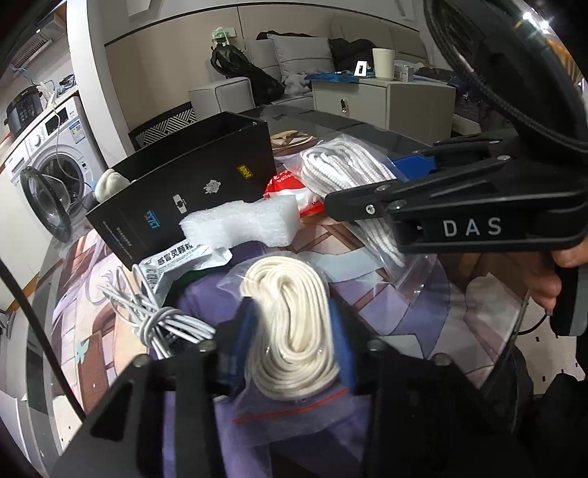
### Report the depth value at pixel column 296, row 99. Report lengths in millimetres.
About 1042mm from the camera.

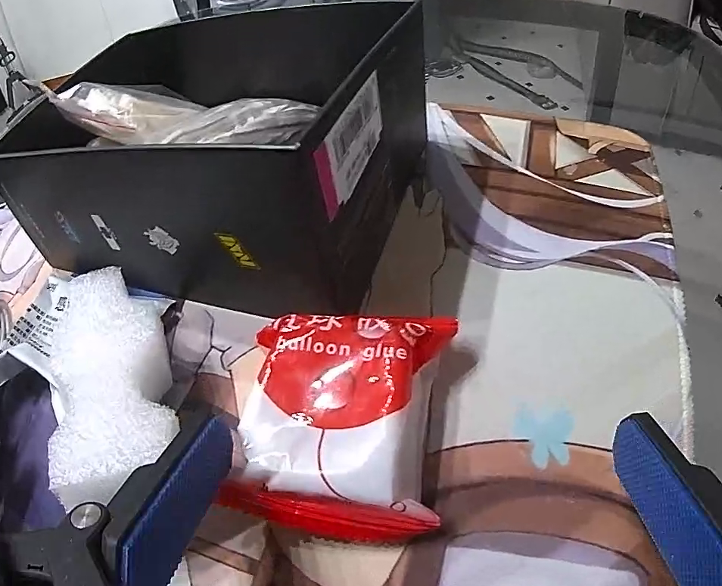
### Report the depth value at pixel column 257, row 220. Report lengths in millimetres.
About 126mm from the camera.

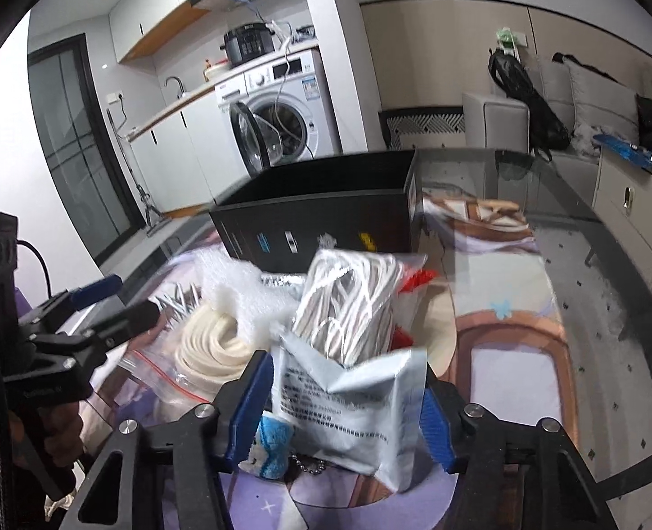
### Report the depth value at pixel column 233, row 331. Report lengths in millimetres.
About 171mm from the camera.

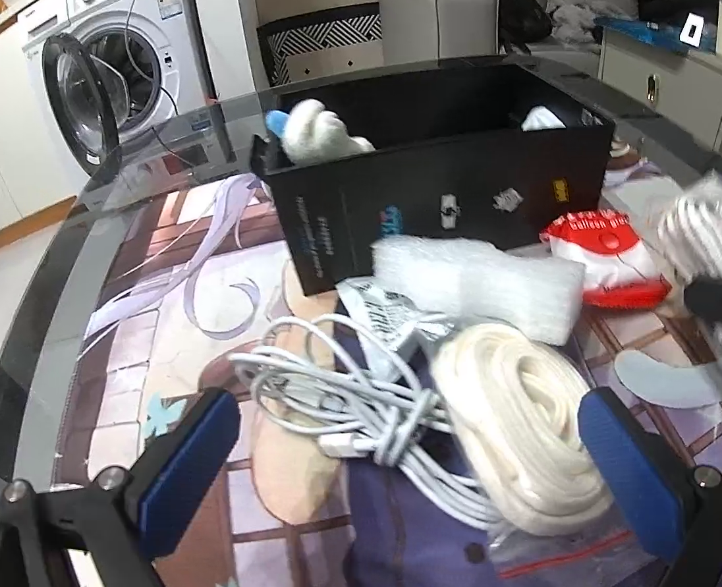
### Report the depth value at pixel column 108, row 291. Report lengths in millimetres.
About 248mm from the camera.

